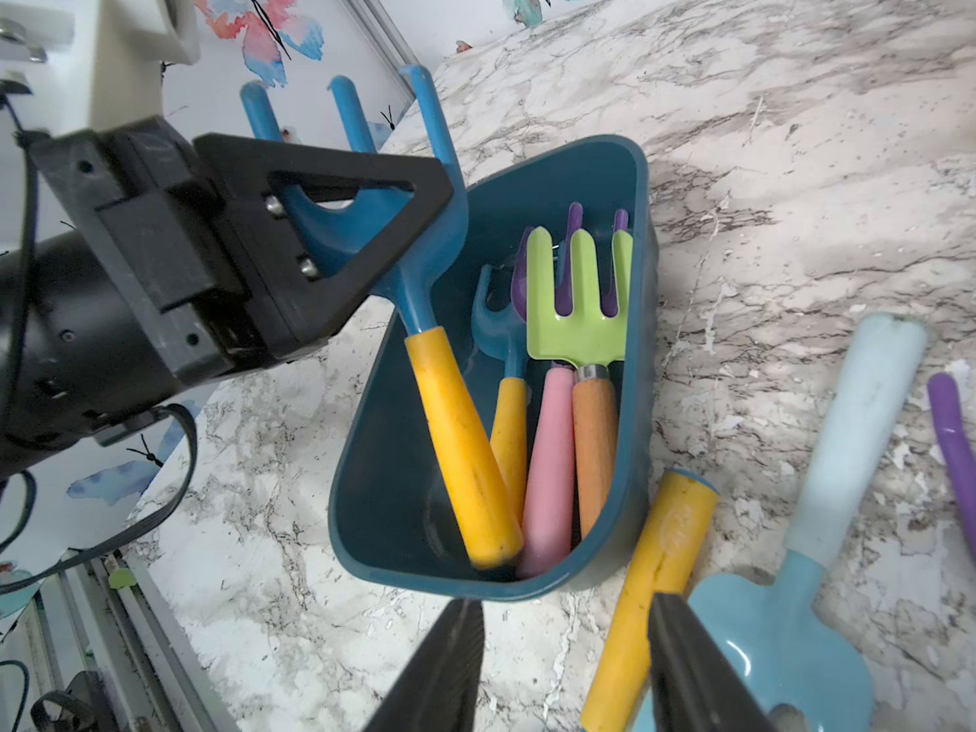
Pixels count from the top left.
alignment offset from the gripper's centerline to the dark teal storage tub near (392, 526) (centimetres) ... left 9; down 9
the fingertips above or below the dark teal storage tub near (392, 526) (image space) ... below
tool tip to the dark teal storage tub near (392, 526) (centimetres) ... 18
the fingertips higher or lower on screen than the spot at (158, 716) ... higher
